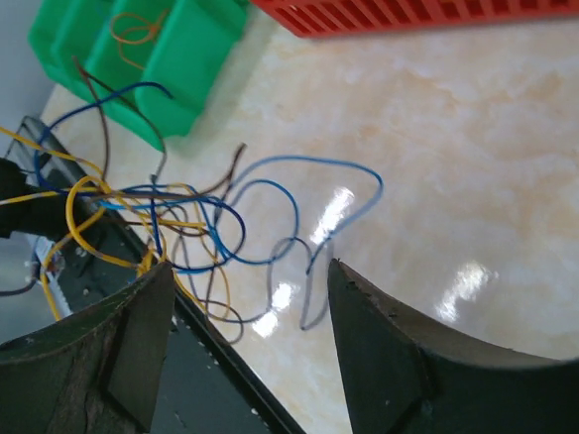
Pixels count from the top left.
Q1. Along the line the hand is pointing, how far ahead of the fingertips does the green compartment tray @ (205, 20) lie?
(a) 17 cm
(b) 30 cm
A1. b

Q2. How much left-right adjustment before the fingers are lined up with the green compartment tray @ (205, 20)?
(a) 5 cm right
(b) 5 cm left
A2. b

